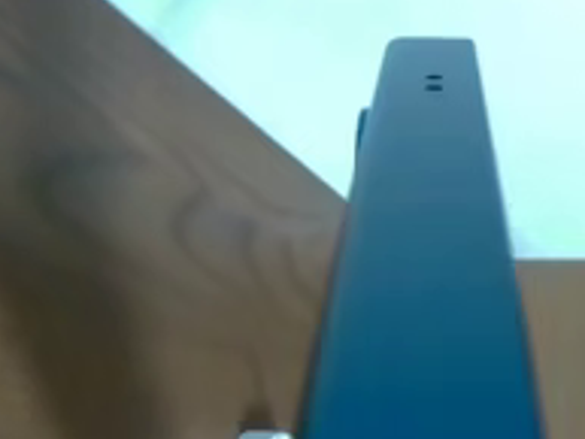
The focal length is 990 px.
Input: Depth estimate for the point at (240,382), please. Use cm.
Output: Around 67.6 cm.
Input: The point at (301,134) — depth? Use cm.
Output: Depth: 72.0 cm.
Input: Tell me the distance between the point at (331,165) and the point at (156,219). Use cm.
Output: Around 24.0 cm.
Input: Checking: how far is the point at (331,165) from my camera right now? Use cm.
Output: 78.2 cm.
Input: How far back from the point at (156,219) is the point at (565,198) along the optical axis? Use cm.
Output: Something like 24.2 cm.
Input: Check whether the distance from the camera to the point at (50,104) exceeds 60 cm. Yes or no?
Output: no
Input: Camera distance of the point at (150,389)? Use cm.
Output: 56.2 cm or so.
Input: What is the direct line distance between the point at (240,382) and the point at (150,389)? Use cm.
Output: About 12.3 cm, straight-line.
